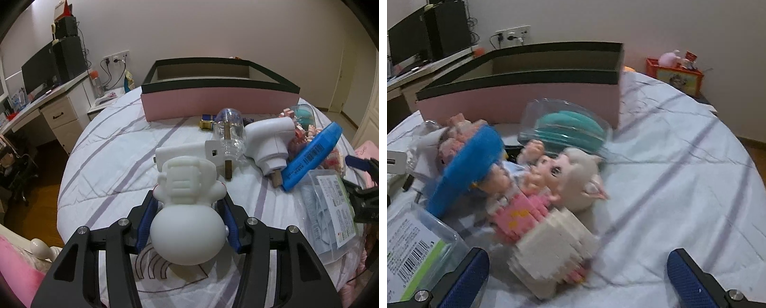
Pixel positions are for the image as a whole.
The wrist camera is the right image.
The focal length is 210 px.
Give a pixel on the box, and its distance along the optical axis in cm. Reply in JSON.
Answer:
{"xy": [522, 102], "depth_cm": 21.9}

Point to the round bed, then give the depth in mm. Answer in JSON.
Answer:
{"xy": [667, 195], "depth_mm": 137}

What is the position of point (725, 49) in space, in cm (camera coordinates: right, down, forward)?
(98.7, -76.5, 106.5)

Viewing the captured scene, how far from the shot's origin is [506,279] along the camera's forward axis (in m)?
0.10

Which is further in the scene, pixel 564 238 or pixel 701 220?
pixel 701 220

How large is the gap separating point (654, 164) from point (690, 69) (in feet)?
4.14

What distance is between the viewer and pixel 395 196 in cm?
15.2

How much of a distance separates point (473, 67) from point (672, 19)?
1250mm

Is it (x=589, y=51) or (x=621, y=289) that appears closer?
(x=621, y=289)

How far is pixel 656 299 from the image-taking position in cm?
8.2

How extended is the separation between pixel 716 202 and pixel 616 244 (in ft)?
0.28

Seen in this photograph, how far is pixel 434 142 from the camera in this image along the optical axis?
130mm

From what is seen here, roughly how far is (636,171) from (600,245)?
2.74 inches

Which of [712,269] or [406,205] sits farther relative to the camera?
[406,205]

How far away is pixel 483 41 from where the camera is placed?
1272 millimetres

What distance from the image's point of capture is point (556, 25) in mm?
1186

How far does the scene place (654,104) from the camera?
0.854 feet

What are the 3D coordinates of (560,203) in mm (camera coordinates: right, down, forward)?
(-9, 26, 112)

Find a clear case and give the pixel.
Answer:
(569,129)

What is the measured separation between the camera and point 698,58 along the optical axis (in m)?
1.16
